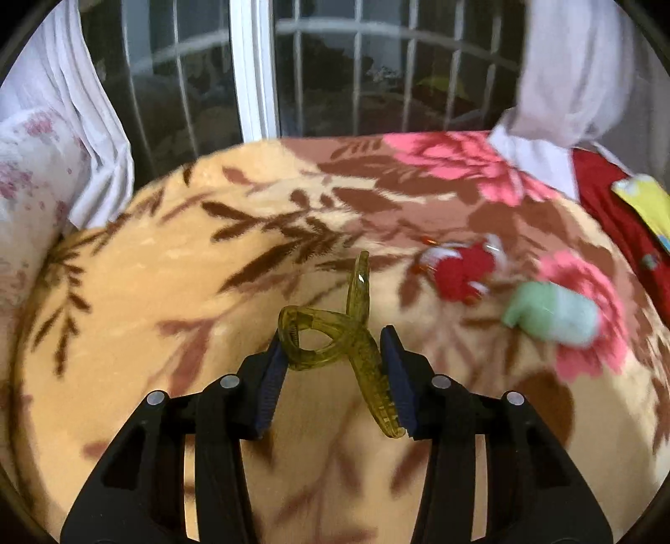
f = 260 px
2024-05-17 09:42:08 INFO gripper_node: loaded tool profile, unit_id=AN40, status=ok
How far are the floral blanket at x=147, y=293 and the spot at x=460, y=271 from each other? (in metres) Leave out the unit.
0.267
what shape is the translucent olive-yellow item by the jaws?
a loop with crossing ends
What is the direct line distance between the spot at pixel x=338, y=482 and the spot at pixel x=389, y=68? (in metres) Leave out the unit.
0.587
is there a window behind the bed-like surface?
Yes, there's a window with bars across it at the back.
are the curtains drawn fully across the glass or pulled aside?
They're pulled aside, leaving the glass exposed.
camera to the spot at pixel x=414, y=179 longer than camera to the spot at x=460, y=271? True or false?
True
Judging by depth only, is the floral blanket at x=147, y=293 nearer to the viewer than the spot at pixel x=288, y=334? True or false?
False
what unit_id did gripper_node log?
AN40
